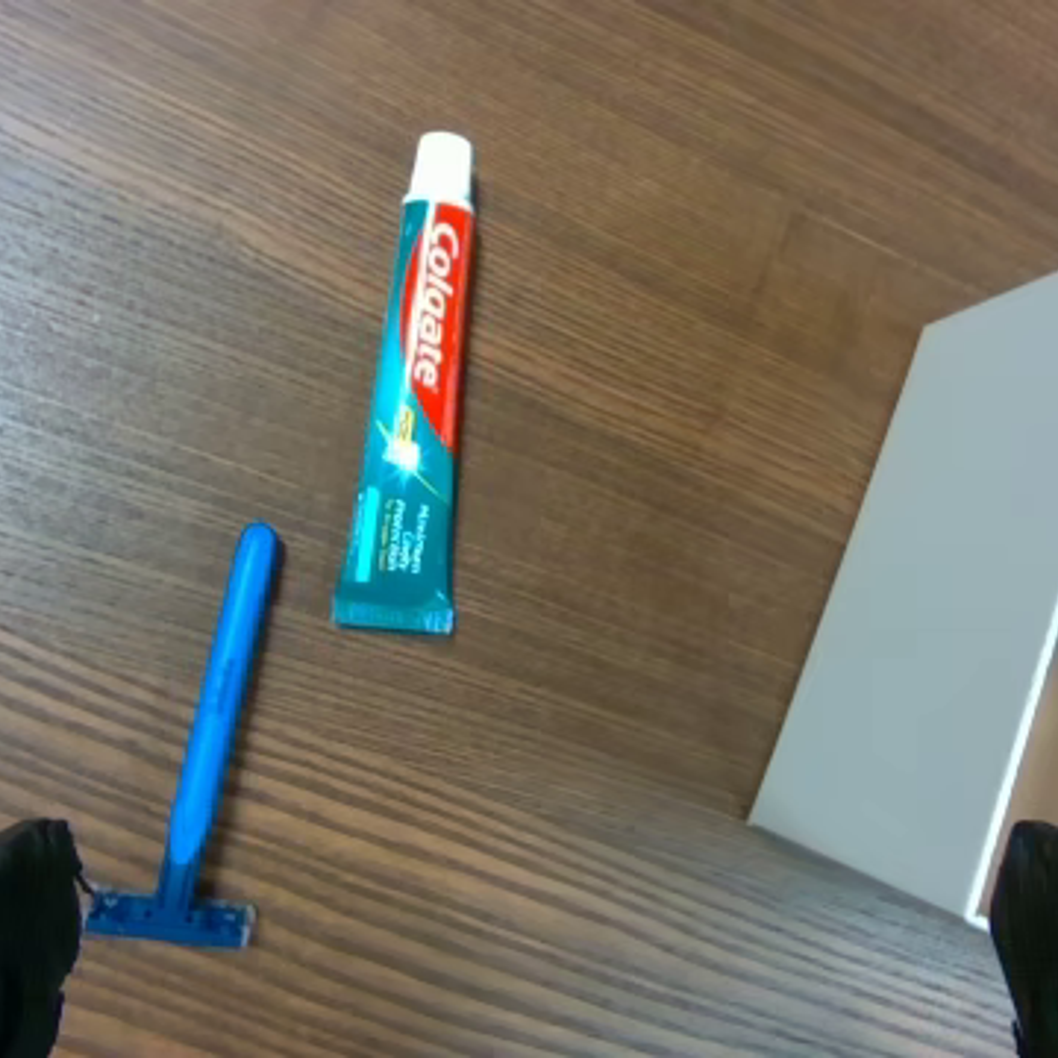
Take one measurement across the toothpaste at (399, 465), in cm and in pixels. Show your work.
Real span ≈ 13.7 cm
Edge pixels: (392, 631), (414, 159)
Span in the image = √((414 − 392)² + (631 − 159)²) = 473 px
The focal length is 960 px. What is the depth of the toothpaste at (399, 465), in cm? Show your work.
Depth = focal length × real span ÷ span in the image = 960 × 13.7 ÷ 473 = 27.8 cm
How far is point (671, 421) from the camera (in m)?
0.31
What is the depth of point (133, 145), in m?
0.27
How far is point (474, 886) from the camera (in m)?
0.28
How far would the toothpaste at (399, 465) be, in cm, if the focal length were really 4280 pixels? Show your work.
Depth = focal length × real span ÷ span in the image = 4280 × 13.7 ÷ 473 = 124.0 cm
